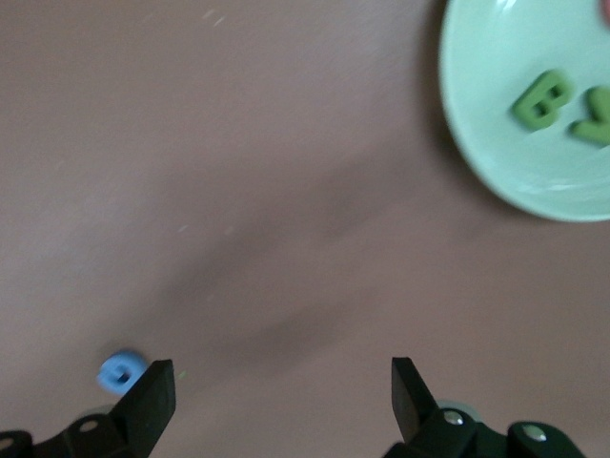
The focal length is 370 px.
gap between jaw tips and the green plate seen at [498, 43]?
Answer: Roughly 0.22 meters.
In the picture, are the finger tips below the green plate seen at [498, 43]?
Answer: Yes.
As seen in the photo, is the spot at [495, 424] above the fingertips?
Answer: No.
